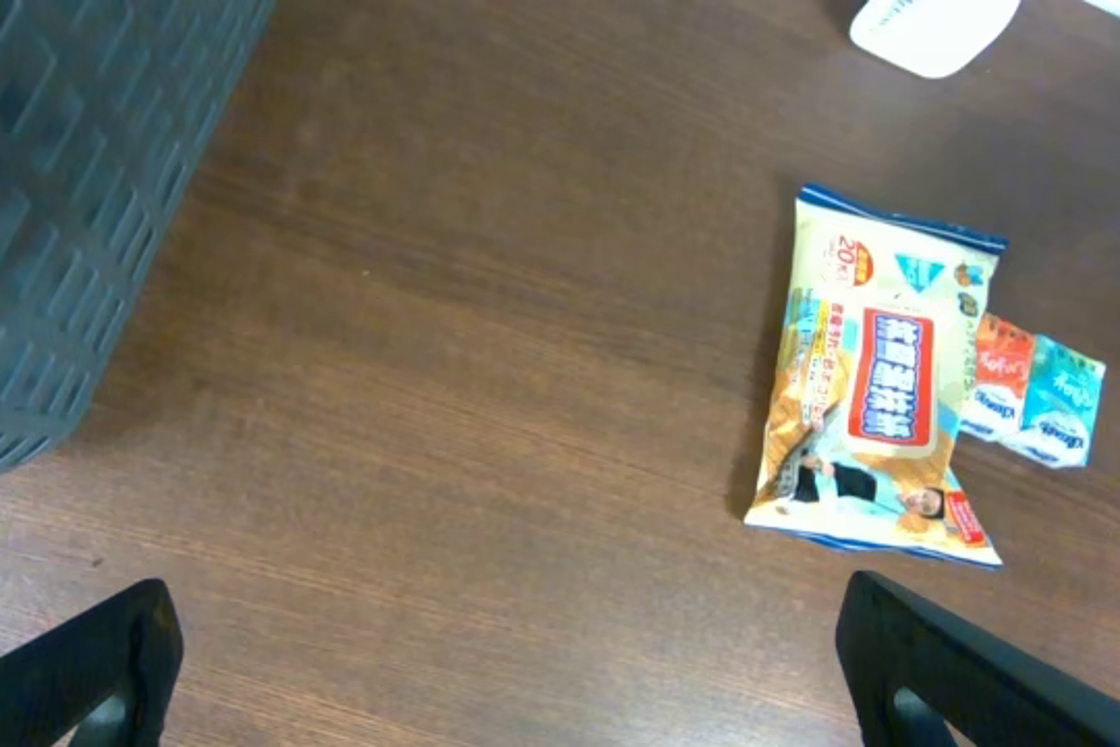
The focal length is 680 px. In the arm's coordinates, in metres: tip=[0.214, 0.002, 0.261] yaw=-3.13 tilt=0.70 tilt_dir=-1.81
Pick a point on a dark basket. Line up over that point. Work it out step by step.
Dark basket: at (36, 104)
Where the gripper would land: (403, 546)
Gap right in the picture ≈ -0.117 m
Gap up in the picture ≈ 0.125 m
Picture right, in the arm's axes = (cos(yaw), sin(yaw)) = (cos(-3.13), sin(-3.13)) = (-1.000, -0.012)
Picture up, in the arm's axes = (-sin(yaw), cos(yaw)) = (0.012, -1.000)
Move = gap right × picture right + gap up × picture up = -0.117 × (-1.000, -0.012) + 0.125 × (0.012, -1.000) = (0.119, -0.124) m
New position = tip + move = (0.214, 0.002) + (0.119, -0.124) = (0.333, -0.122) m
Length of the move = √(0.119² + (-0.124)²) = 0.172 m
Lined up before moving (within 0.02 m)? 0.172 ≥ 0.02, so no
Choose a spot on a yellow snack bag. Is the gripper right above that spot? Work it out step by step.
Yellow snack bag: at (859, 490)
Where the gripper would land: (403, 546)
Gap right in the picture ≈ 0.253 m
Gap up in the picture ≈ 0.032 m
Picture right, in the arm's axes = (cos(yaw), sin(yaw)) = (cos(-3.13), sin(-3.13)) = (-1.000, -0.012)
Picture up, in the arm's axes = (-sin(yaw), cos(yaw)) = (0.012, -1.000)
Move = gap right × picture right + gap up × picture up = 0.253 × (-1.000, -0.012) + 0.032 × (0.012, -1.000) = (-0.253, -0.035) m
New position = tip + move = (0.214, 0.002) + (-0.253, -0.035) = (-0.039, -0.033) m
Length of the move = √((-0.253)² + (-0.035)²) = 0.255 m
Lined up (within 0.02 m)? 0.255 ≥ 0.02, so no
